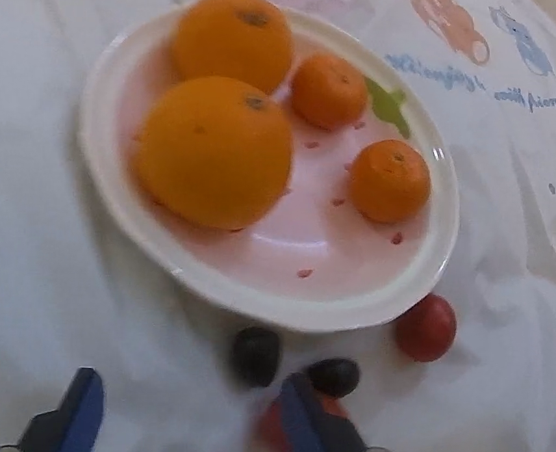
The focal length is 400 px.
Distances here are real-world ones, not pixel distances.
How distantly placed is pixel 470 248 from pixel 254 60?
0.163m

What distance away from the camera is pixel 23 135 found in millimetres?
144

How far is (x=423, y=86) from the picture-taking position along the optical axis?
0.897 feet

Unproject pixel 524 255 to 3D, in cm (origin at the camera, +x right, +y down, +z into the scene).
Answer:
(18.1, 1.4, 25.0)

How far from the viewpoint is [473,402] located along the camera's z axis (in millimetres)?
185

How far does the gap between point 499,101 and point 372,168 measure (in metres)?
0.220

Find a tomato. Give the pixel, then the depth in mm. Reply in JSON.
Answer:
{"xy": [270, 430], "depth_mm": 140}

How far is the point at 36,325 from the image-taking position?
120mm

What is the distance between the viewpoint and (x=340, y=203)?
21.3 cm

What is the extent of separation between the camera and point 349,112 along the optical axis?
8.34 inches

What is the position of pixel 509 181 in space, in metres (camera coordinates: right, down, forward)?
(0.180, -0.039, 0.271)

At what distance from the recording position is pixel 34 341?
0.388ft

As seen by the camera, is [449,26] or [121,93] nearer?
[121,93]

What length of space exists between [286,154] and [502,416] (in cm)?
18.5

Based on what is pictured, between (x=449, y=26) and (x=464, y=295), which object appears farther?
(x=449, y=26)

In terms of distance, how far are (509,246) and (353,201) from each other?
0.130 meters

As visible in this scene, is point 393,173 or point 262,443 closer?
point 262,443

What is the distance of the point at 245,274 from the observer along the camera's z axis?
0.165m
